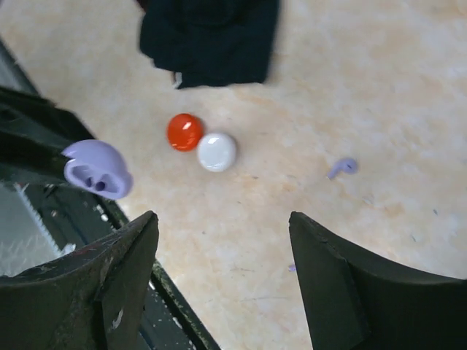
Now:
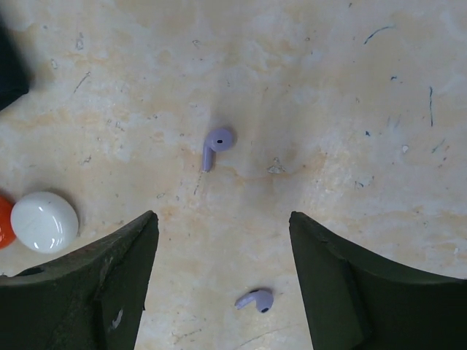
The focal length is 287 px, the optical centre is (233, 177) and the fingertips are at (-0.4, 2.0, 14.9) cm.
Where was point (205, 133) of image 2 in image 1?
[339, 157]
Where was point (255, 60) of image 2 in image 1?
[394, 137]
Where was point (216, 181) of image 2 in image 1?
[328, 187]
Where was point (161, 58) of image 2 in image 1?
[344, 107]
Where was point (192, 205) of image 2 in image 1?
[304, 192]
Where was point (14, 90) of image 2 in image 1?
[255, 78]
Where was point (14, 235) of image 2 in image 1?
[195, 148]
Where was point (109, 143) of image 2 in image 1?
[283, 132]
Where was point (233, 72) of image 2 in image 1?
[378, 136]
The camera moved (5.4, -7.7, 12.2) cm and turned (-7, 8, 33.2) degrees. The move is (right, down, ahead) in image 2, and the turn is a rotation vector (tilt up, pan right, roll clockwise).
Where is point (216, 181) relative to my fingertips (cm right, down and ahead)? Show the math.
Match in image 1: (328, 187)
Lens distortion: small
Without the rotation = (328, 187) rotated by (7, -8, -33.2) degrees = (269, 112)
Shift in y = 112 − 181 = -69 px
Pixels from centre = 112 − 177 = -65 px
Depth = (focal length × move down − pixels from centre × move ahead) / shift = (287 × (-7.7) − (-65) × 12.2) / (-69) = (-2209.9 − (-793)) / (-69) = -1416.9 / (-69) = 20.5 cm
Right of the camera = (x − centre x) × depth / focal length = (216 − 233) × 20.5 / 287 = -1.2 cm
Down from the camera = (y − centre y) × depth / focal length = (181 − 177) × 20.5 / 287 = 0.3 cm
Offset = (right, down, depth) − fingertips = (-1.2, 0.3, 20.5) − (-0.4, 2.0, 14.9) = (-0.8, -1.7, 5.6) cm
Between the fingers? no
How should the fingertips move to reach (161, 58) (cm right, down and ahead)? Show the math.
Match in image 1: (344, 107)
Lens distortion: small
Without the rotation = (344, 107) rotated by (7, -8, -33.2) degrees = (240, 33)
Shift in x = 240 − 161 = 79 px
Pixels from centre = 240 − 233 = 7 px
Depth = (focal length × move right − pixels from centre × move ahead) / shift = (287 × 5.4 − 7 × 12.2) / 79 = (1549.8 − 85.4) / 79 = 1464.4 / 79 = 18.5 cm
Right of the camera = (x − centre x) × depth / focal length = (161 − 233) × 18.5 / 287 = -4.6 cm
Down from the camera = (y − centre y) × depth / focal length = (58 − 177) × 18.5 / 287 = -7.7 cm
Offset = (right, down, depth) − fingertips = (-4.6, -7.7, 18.5) − (-0.4, 2.0, 14.9) = (-4.2, -9.7, 3.6) cm
Between the fingers? no
